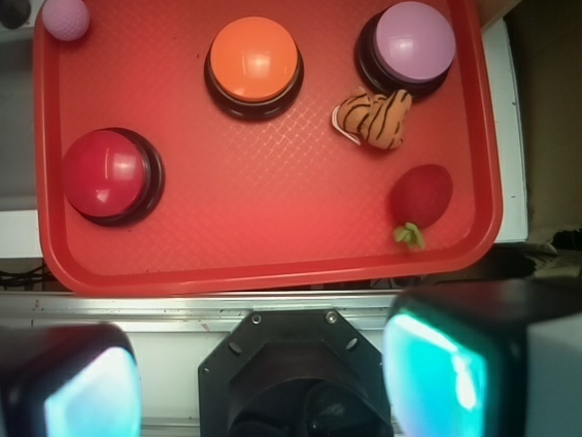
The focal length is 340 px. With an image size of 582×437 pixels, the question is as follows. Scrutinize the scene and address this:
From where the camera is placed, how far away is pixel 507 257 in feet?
1.09

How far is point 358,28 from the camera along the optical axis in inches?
12.44

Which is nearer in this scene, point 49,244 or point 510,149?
point 49,244

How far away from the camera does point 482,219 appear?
1.037 feet

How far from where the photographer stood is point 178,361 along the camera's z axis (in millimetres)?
282

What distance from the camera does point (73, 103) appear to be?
0.29 m

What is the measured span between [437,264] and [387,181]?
8.4 cm

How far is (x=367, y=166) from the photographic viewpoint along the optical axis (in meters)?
0.31

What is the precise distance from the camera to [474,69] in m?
0.32

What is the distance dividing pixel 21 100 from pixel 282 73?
0.24m

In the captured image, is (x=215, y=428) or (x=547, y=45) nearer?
(x=215, y=428)

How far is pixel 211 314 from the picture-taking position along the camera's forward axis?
27.8cm

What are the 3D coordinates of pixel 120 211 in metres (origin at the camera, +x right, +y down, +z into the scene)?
(-0.138, -0.006, 0.264)

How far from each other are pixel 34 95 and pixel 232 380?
29.5 cm

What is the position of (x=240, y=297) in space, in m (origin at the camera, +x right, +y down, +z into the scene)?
(-0.041, 0.065, 0.279)

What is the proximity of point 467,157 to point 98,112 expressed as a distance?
341 millimetres

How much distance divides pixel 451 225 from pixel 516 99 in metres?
0.15

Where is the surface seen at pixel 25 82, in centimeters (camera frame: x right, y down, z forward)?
(-24.7, -12.7, 28.4)

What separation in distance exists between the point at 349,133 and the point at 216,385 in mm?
239

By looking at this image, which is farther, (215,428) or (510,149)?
(510,149)

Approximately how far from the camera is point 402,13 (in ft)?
0.93
